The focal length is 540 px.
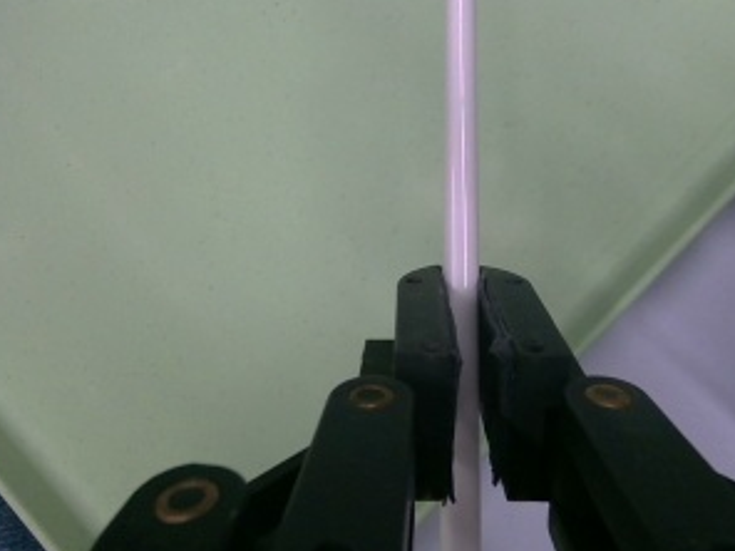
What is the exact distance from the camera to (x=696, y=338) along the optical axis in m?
0.14

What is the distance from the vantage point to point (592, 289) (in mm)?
148

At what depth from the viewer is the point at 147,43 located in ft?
0.61

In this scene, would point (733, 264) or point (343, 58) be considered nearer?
point (733, 264)

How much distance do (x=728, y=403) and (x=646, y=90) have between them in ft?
0.30

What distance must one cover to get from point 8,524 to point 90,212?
0.10 metres

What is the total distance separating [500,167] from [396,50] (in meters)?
0.05

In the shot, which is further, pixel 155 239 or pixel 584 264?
pixel 155 239

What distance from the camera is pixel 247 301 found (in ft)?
0.56

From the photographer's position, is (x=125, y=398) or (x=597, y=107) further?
(x=125, y=398)

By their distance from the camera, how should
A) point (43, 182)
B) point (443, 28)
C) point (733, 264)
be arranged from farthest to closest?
point (43, 182)
point (443, 28)
point (733, 264)

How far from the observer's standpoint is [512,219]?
0.510ft

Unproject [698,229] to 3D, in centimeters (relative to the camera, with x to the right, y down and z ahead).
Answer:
(8.7, -1.2, 13.5)

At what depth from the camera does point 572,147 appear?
15.4 centimetres

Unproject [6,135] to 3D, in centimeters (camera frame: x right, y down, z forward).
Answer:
(-12.2, -4.8, 19.3)

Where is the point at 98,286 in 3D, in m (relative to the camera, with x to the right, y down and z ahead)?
(-0.086, 0.004, 0.181)

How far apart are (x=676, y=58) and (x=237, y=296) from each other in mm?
150

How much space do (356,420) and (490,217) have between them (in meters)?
0.11

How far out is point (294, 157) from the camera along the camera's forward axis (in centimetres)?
17.1

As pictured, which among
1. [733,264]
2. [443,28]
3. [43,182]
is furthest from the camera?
[43,182]

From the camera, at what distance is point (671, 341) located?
146 millimetres

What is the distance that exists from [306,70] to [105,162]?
0.07 m

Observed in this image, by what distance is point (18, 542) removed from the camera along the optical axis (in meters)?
0.17
